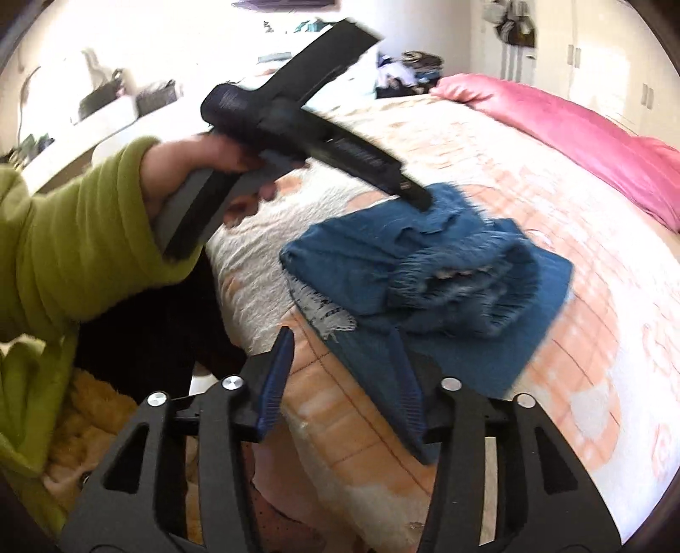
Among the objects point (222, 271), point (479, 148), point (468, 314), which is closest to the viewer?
point (468, 314)

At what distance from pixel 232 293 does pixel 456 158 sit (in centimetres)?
41.8

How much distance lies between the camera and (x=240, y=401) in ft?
0.23

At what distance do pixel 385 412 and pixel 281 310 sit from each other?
0.12m

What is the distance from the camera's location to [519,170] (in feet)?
1.28

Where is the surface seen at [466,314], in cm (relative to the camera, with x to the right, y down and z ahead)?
(8.4, 2.8, 15.8)

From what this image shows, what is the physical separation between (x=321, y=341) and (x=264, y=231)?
0.15 meters

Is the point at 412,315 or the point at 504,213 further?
the point at 504,213

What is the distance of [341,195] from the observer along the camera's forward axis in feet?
1.06

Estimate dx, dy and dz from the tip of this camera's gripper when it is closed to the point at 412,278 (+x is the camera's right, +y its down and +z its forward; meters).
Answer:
(0.044, -0.033, 0.030)

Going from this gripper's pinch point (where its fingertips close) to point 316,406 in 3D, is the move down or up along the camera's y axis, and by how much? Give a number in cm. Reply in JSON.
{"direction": "down", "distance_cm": 6.1}

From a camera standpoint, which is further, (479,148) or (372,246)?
(479,148)

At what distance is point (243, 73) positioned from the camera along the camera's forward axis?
1.07 m

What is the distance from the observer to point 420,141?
460 millimetres

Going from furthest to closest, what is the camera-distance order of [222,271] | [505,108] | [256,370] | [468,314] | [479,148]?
[505,108], [479,148], [222,271], [468,314], [256,370]

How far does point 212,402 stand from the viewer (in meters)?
0.07

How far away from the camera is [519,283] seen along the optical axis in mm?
173

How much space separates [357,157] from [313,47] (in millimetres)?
80

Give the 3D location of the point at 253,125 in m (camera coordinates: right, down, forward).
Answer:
(-0.048, -0.081, 0.124)

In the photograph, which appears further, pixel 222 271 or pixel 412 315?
pixel 222 271

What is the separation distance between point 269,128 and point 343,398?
7.07 inches

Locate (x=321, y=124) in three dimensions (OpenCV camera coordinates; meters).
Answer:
(-0.010, -0.082, 0.129)

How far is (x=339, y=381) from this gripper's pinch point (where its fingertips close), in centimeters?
6.6

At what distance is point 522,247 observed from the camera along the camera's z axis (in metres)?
0.17

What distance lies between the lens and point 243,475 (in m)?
0.04

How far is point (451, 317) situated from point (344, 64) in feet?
0.59

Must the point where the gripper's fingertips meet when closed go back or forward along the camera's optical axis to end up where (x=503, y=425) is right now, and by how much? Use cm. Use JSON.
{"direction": "back", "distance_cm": 7.0}
